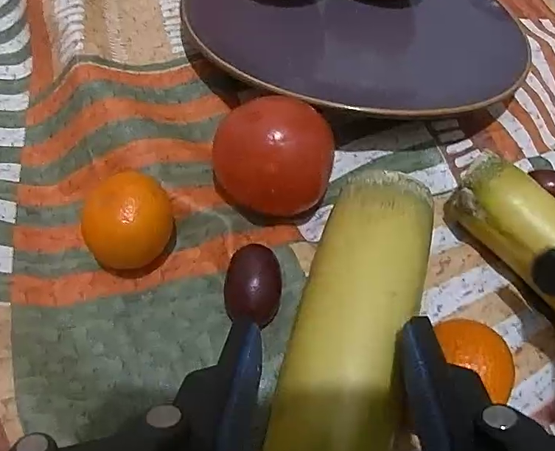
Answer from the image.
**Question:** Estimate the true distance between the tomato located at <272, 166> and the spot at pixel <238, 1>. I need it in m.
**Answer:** 0.13 m.

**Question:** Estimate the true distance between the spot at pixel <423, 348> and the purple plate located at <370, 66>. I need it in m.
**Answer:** 0.16 m.

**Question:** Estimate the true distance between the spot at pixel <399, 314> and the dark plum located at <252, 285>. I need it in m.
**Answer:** 0.05 m.

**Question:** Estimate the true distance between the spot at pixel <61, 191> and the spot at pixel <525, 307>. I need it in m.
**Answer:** 0.19 m.

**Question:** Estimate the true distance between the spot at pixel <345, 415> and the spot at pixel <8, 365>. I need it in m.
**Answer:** 0.10 m.

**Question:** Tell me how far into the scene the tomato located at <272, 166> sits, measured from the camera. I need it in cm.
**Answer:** 16 cm.

